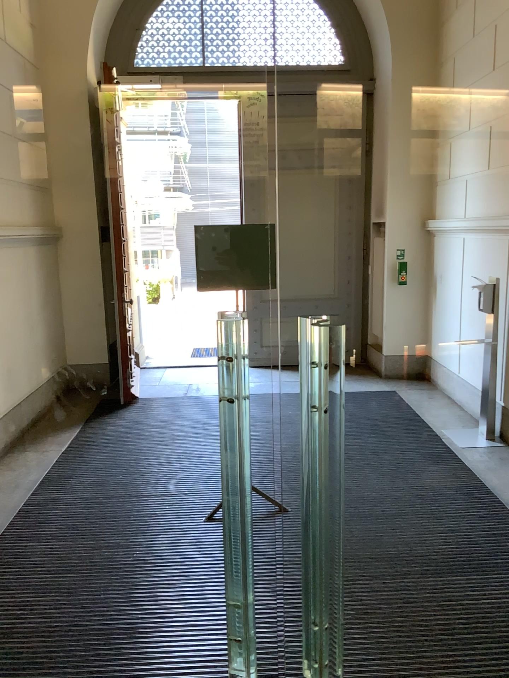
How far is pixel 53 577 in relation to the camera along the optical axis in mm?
2936

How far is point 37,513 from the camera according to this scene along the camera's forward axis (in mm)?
3570

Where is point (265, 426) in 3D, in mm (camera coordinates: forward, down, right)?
(4988, 840, 104)

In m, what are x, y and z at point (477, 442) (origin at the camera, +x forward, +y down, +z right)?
(4.50, 0.89, 1.79)

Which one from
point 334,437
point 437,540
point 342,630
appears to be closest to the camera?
point 334,437

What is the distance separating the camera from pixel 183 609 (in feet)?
8.77

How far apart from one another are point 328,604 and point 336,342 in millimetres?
1759

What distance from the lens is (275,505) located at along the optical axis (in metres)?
3.56

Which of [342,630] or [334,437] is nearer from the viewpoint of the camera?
[334,437]

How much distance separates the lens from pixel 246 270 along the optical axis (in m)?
3.48

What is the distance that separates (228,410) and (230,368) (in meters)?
0.13

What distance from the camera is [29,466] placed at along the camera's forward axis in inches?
167

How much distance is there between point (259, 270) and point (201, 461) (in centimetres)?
173

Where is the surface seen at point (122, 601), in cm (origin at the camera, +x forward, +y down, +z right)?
(274, 131, -64)

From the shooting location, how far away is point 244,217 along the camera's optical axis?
166cm

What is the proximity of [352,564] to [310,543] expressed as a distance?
11.3 inches

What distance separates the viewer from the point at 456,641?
244 centimetres

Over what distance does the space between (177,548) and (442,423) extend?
277 centimetres

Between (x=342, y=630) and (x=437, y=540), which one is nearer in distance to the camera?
(x=342, y=630)

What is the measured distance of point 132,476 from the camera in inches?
161

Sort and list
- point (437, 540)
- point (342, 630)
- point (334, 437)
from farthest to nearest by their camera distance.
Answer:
1. point (437, 540)
2. point (342, 630)
3. point (334, 437)

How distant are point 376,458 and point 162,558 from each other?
6.28 ft
